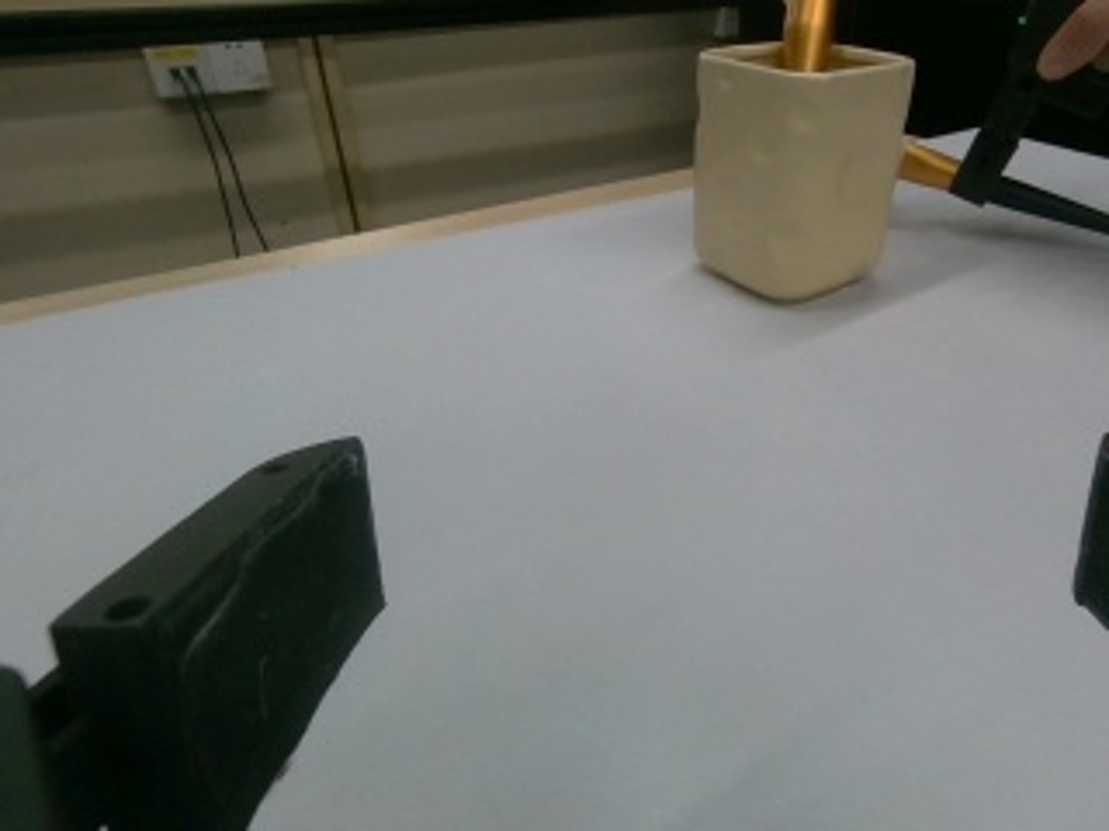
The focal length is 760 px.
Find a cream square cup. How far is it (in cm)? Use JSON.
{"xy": [802, 143], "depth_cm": 32.9}
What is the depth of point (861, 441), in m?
0.283
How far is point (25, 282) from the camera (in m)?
1.213
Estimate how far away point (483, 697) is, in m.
0.192
